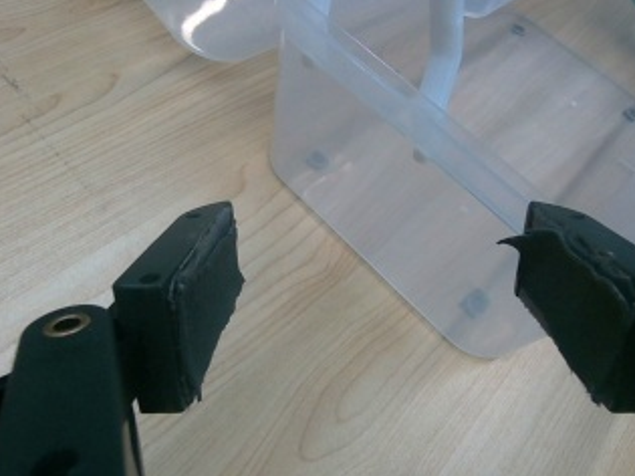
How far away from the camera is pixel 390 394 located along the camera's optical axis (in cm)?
19.7

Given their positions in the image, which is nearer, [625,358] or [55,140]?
[625,358]

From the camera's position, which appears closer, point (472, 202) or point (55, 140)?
point (472, 202)

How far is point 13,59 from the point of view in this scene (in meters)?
0.256

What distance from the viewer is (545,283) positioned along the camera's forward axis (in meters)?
0.089

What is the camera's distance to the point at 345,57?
0.502ft

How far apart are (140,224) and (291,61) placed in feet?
0.349

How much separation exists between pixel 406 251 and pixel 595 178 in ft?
0.622

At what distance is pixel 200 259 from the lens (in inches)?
3.19

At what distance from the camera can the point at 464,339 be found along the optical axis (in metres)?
0.206

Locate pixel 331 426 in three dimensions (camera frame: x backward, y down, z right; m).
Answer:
(-0.186, 0.080, 0.006)

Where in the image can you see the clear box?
(484, 198)

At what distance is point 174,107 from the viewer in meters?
0.259

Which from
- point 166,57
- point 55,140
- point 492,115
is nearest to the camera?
point 55,140

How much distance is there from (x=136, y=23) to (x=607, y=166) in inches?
13.37

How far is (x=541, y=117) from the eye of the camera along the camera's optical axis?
0.316m

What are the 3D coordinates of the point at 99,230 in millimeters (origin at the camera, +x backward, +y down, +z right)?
(-214, -3, -102)

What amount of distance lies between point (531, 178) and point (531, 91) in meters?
0.092
